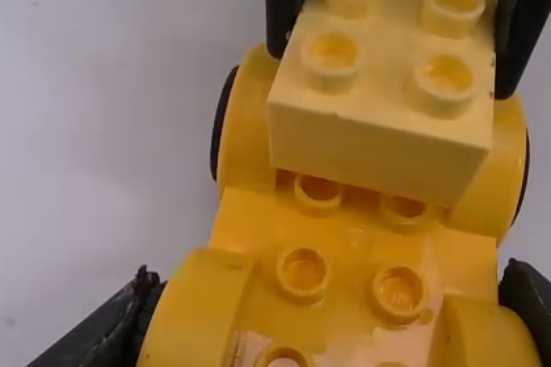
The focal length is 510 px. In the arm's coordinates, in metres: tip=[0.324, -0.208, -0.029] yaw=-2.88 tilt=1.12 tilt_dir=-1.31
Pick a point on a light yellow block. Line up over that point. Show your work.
Light yellow block: at (387, 71)
Where the gripper would land: (310, 300)
Gap right in the picture: about 0.013 m
Gap up in the picture: about 0.024 m
Picture right, in the arm's axes = (cos(yaw), sin(yaw)) = (cos(-2.88), sin(-2.88)) = (-0.966, -0.259)
Picture up, in the arm's axes = (-sin(yaw), cos(yaw)) = (0.259, -0.966)
Move = gap right * picture right + gap up * picture up = 0.013 * (-0.966, -0.259) + 0.024 * (0.259, -0.966) = (-0.006, -0.027) m
Goal = tip + move = (0.324, -0.208) + (-0.006, -0.027) = (0.318, -0.235) m
Distance to move = sqrt((-0.006)^2 + (-0.027)^2) = 0.028 m
Already lined up (within 0.02 m)? 0.028 >= 0.02, so no
